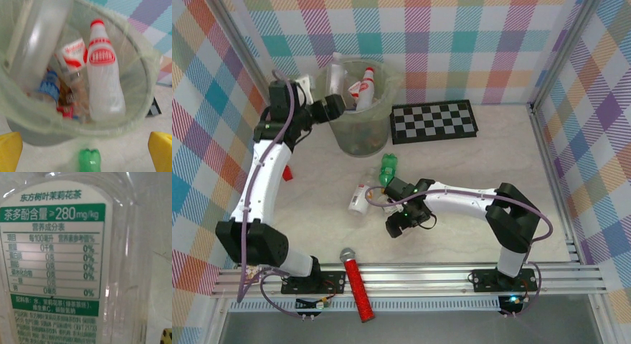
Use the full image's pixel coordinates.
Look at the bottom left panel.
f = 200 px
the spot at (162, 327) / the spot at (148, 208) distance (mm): 70
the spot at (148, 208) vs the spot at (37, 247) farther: spot at (148, 208)
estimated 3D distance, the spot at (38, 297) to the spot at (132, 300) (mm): 76
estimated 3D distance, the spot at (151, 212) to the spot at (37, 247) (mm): 71
